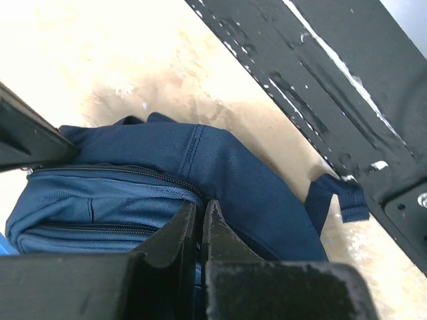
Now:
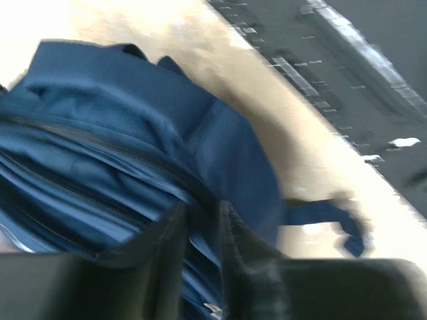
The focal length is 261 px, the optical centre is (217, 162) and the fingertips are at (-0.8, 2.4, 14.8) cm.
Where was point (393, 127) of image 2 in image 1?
[367, 152]
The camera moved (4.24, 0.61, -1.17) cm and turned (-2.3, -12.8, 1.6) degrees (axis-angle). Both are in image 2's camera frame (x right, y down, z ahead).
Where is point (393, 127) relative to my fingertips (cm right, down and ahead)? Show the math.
Same point in image 1: (367, 152)
Lens distortion: small
Without the rotation = (367, 152) rotated by (2.3, 12.8, -1.6) degrees = (458, 133)
Shift in x = 458 − 393 = 65 px
Pixels from centre = 458 − 217 = 241 px
Depth = (focal length × move right − pixels from centre × move ahead) / shift = (261 × 4.24 − 241 × (-1.17)) / 65 = (1106.64 − (-281.97)) / 65 = 1388.61 / 65 = 21.4 cm
Right of the camera ≈ 14.6 cm
Down from the camera ≈ -2.9 cm
Offset = (right, down, depth) − fingertips = (14.6, -2.9, 21.4) − (-0.8, 2.4, 14.8) = (15.4, -5.3, 6.6) cm
Between the fingers? no
